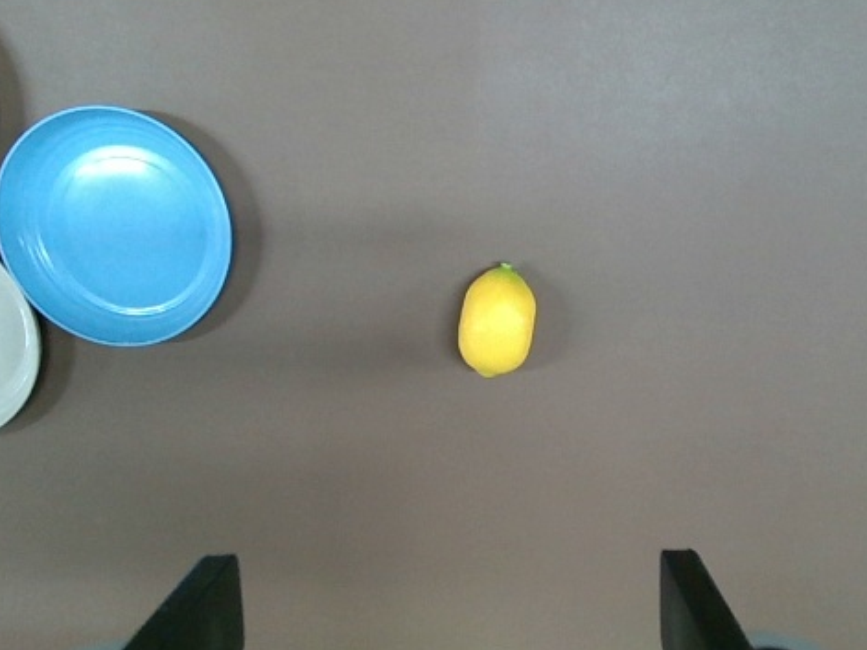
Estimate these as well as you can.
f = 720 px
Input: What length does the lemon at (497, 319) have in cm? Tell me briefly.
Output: About 8.5 centimeters, I think.
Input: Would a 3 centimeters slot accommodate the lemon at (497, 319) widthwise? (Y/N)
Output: N
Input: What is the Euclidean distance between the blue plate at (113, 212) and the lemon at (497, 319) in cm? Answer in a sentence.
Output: That's roughly 34.2 centimeters.
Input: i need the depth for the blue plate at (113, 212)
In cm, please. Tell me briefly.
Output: 60.1 centimeters or so.
